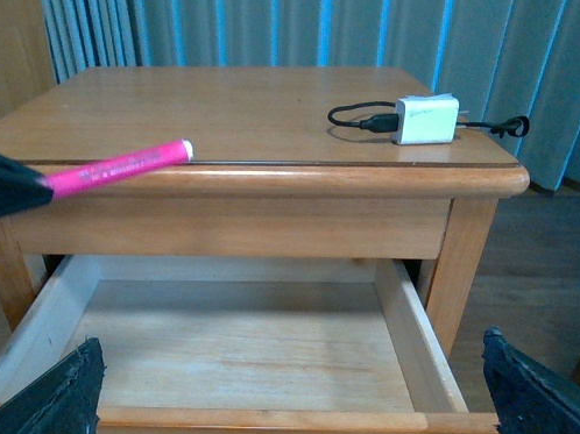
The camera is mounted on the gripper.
Operator question: how far should I jog the arm left/right and up/down to center on the pulled-out top drawer at x=223, y=422? Roughly is fine. Reply in plain English.
2 cm left and 16 cm down in the gripper's own frame.
How far laterally do the gripper fingers have to travel to be aligned with the white charger at x=425, y=118? Roughly is fine. Reply in plain English.
I'd say 14 cm right.
whats the distance to the marker at x=125, y=166 from the gripper fingers
Roughly is fine. Reply in plain English.
approx 20 cm
